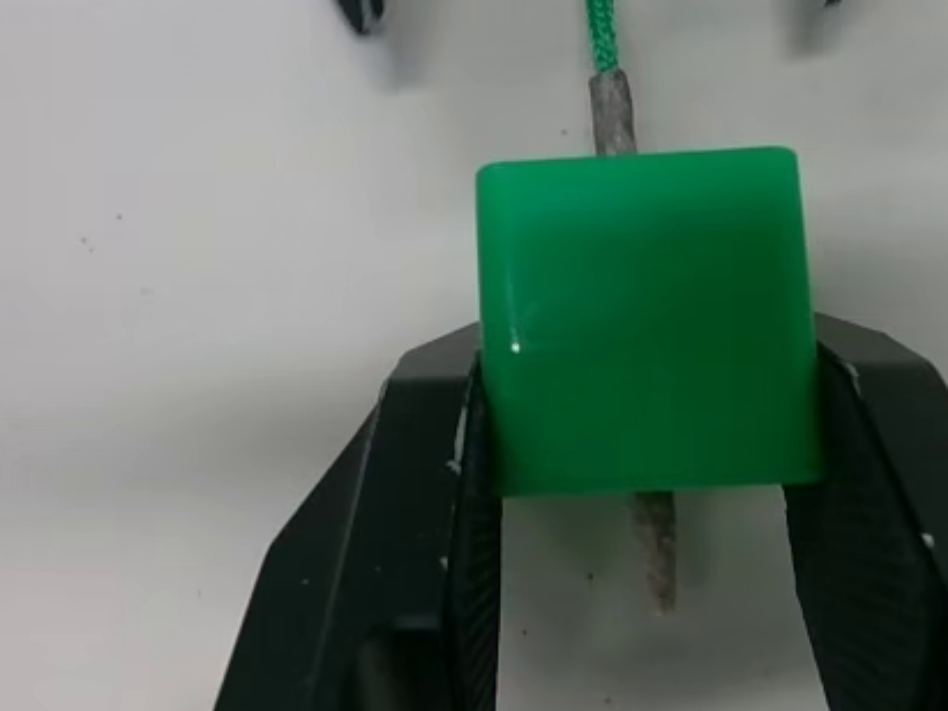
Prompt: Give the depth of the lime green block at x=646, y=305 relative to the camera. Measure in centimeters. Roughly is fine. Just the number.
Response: 8

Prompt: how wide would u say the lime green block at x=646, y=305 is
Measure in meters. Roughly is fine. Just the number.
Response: 0.03

